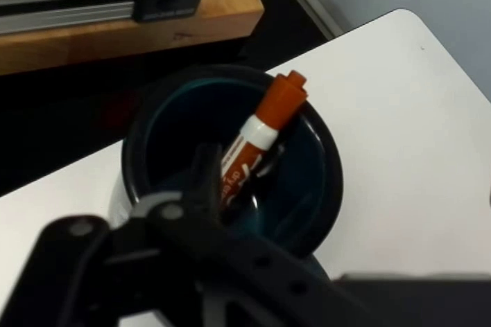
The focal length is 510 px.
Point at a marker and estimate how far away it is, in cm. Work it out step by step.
Pixel: (281, 101)
Endpoints: (241, 128), (270, 147)
Size in the image = sqrt((270 - 241)^2 + (147 - 128)^2) = 35 px
Actual size ≈ 1.6 cm
Distance from the camera = focal length * actual size / size in the image = 510 * 1.6 / 35 = 23.3 cm
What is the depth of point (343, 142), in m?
0.373
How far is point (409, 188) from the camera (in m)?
0.376
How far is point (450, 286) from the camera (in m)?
0.094
